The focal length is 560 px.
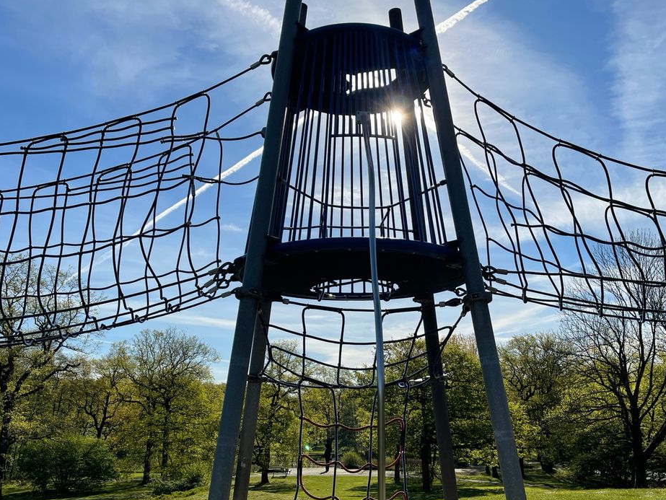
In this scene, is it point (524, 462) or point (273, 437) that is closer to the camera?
point (273, 437)

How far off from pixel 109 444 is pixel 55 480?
6204 mm

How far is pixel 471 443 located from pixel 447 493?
18.2 metres

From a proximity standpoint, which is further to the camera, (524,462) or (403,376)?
(524,462)

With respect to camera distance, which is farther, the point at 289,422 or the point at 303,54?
the point at 289,422

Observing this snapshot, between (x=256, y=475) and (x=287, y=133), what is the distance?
36591 millimetres

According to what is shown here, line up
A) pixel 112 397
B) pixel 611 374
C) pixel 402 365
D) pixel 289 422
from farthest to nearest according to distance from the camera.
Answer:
1. pixel 112 397
2. pixel 289 422
3. pixel 611 374
4. pixel 402 365

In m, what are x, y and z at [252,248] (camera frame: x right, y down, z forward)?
(-0.52, -0.01, 3.61)

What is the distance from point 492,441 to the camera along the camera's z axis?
22.3 m

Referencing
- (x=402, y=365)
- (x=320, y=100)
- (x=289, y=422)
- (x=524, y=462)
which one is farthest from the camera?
(x=524, y=462)

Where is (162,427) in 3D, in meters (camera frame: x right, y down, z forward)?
(-9.43, 9.85, 30.86)

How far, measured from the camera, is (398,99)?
14.1ft

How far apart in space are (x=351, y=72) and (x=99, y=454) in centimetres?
3059

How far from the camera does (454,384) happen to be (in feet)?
68.9

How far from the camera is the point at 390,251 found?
136 inches

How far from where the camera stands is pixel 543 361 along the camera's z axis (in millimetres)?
37988

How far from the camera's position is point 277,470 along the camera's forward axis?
36.8 metres

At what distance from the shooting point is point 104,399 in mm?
43712

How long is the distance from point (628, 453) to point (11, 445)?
100 ft

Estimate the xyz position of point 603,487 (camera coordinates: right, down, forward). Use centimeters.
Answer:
(1267, 1110, 2530)

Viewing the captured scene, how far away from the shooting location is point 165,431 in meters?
30.8

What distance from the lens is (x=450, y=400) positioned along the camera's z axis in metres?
21.5

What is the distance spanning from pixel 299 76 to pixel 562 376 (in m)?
32.6
